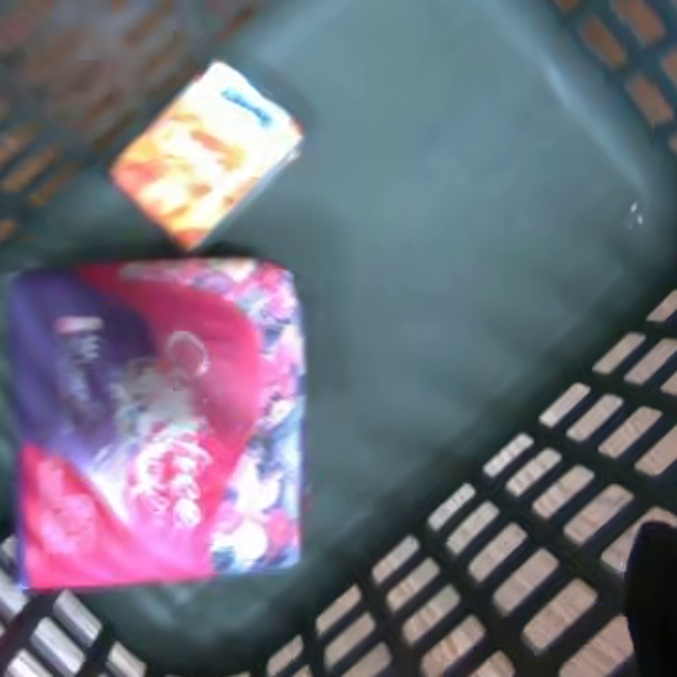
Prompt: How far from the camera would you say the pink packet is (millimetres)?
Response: 240 millimeters.

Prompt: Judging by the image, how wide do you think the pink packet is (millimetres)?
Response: 113 millimeters.

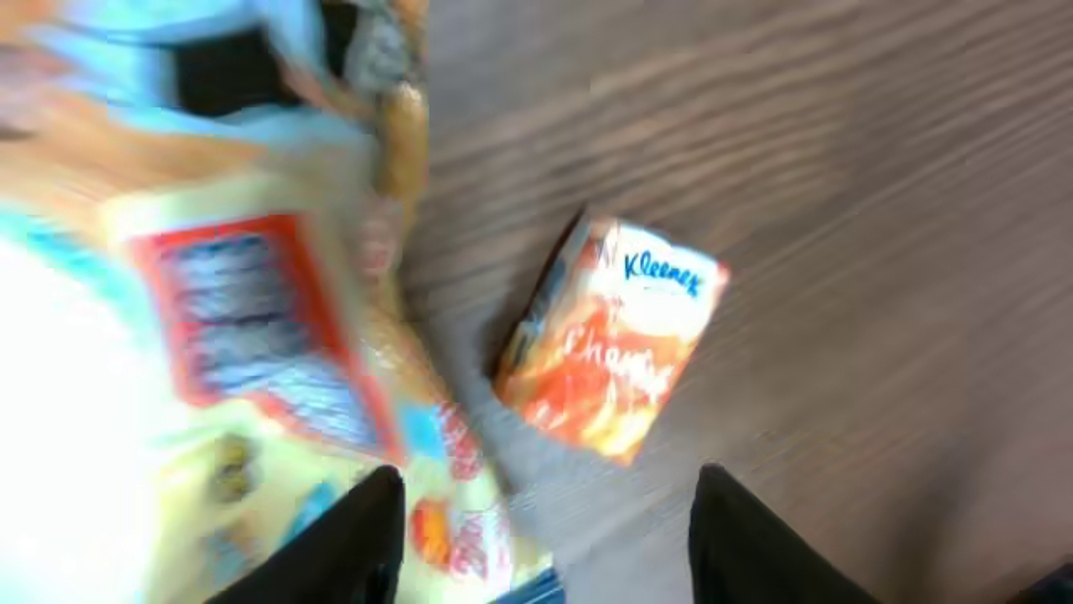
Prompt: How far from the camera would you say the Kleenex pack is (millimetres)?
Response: 170 millimeters.

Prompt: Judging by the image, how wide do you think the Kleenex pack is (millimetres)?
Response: 55 millimeters.

